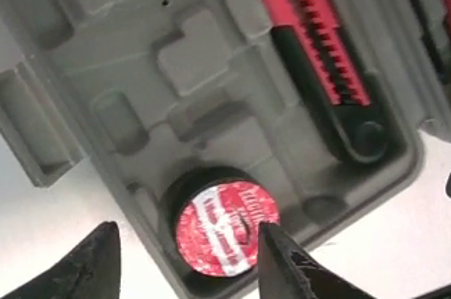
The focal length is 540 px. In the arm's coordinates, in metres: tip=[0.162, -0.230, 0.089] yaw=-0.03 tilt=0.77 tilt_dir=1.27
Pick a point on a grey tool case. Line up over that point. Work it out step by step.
Grey tool case: pixel (153, 76)
Going straight down, the gripper lands at: (146, 195)
Offset right in the image ~ 0.004 m
Offset up in the image ~ 0.047 m
Image right, in the arm's axes = (cos(yaw), sin(yaw)) = (cos(-0.03), sin(-0.03)) = (1.000, -0.030)
Image up, in the arm's axes = (-sin(yaw), cos(yaw)) = (0.030, 1.000)
Move = offset right * image right + offset up * image up = 0.004 * (1.000, -0.030) + 0.047 * (0.030, 1.000) = (0.005, 0.047) m
Goal = tip + move = (0.162, -0.230) + (0.005, 0.047) = (0.167, -0.183) m
Length of the move = sqrt(0.005**2 + 0.047**2) = 0.047 m
Lined up to begin with (within 0.02 m)? 0.047 >= 0.02, so no
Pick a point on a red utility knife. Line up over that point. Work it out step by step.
Red utility knife: pixel (310, 39)
Going straight down, the gripper lands at: (146, 195)
Offset right in the image ~ 0.065 m
Offset up in the image ~ 0.062 m
Image right, in the arm's axes = (cos(yaw), sin(yaw)) = (cos(-0.03), sin(-0.03)) = (1.000, -0.030)
Image up, in the arm's axes = (-sin(yaw), cos(yaw)) = (0.030, 1.000)
Move = offset right * image right + offset up * image up = 0.065 * (1.000, -0.030) + 0.062 * (0.030, 1.000) = (0.067, 0.060) m
Goal = tip + move = (0.162, -0.230) + (0.067, 0.060) = (0.229, -0.170) m
Length of the move = sqrt(0.067**2 + 0.060**2) = 0.090 m
Lined up to begin with (within 0.02 m)? 0.090 >= 0.02, so no
